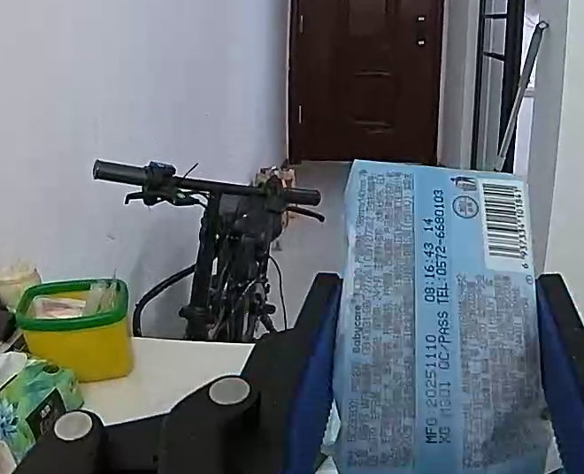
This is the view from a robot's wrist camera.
> Which is the more distant of the pale blue wipes pack seen at [441, 347] and the spot at pixel [279, 28]? Tell me briefly.
The spot at pixel [279, 28] is the farther one.
> Give me the range from the camera to the spot at pixel [180, 21]. No need to be exact. Tell me briefly.
Roughly 176 centimeters.
> What is the depth value of the spot at pixel [426, 442]? No need to be exact. Tell me briefly.
The camera is 10 centimeters from the spot at pixel [426, 442].
